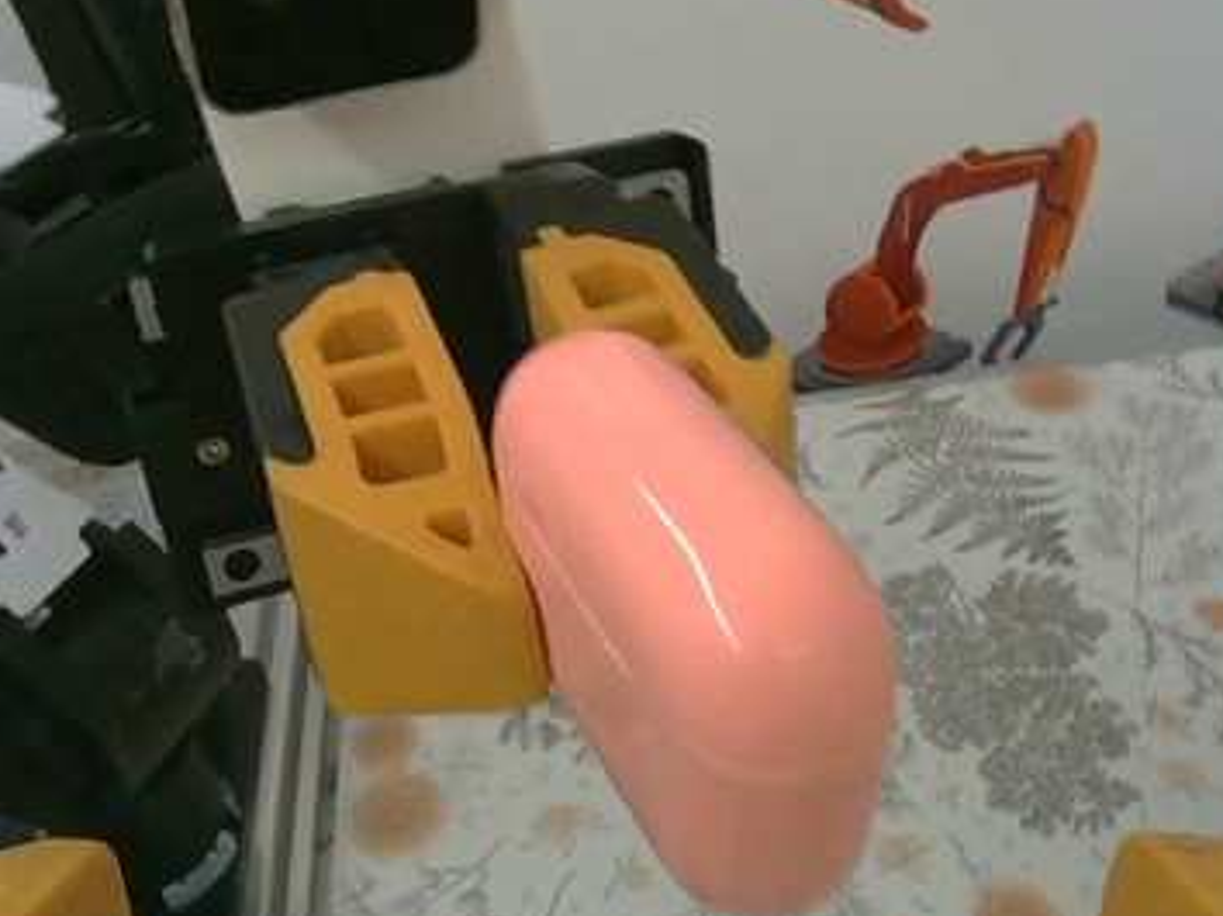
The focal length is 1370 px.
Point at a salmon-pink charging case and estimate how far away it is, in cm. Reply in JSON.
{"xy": [716, 630], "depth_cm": 11.6}
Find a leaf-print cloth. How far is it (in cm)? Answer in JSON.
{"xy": [1200, 589], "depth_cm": 60.8}
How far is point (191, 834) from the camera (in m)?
0.51
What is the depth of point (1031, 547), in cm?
64.0
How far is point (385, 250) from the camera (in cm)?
20.2
